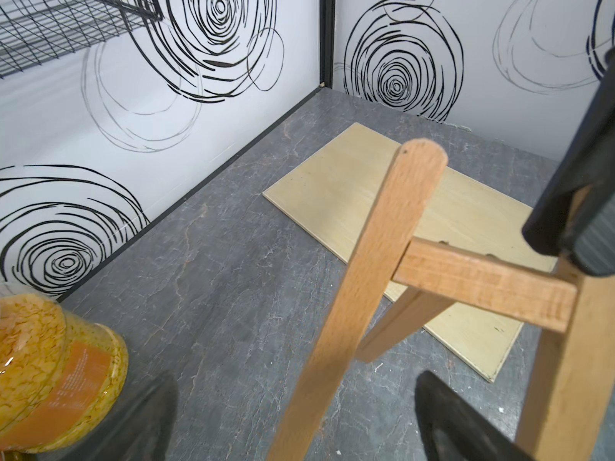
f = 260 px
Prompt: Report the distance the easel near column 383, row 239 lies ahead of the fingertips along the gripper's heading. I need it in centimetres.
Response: 3.2

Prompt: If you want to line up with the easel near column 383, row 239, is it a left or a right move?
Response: right

